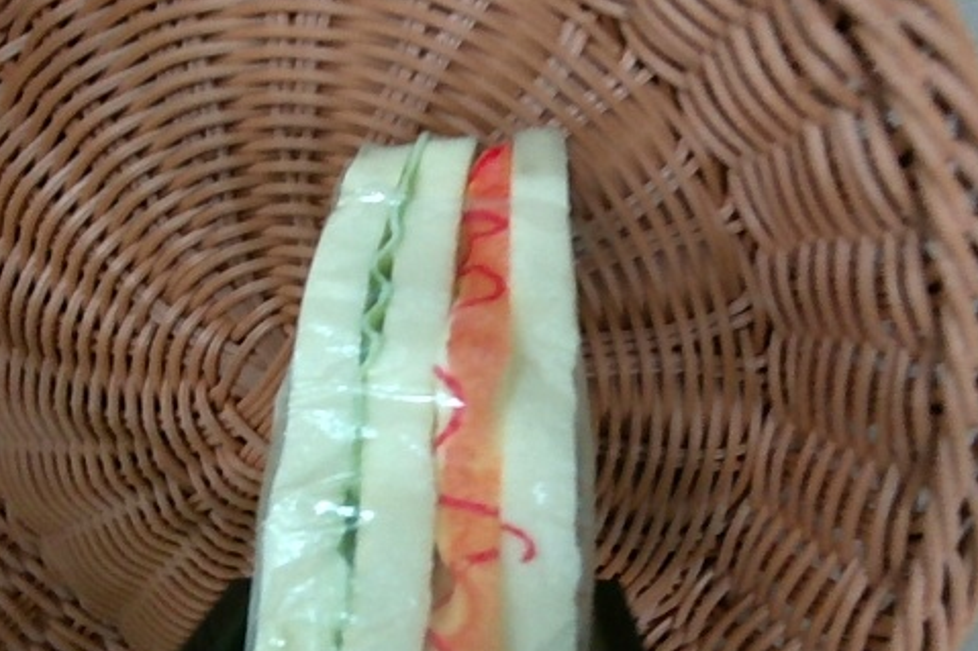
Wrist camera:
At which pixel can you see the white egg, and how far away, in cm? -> Not in this picture
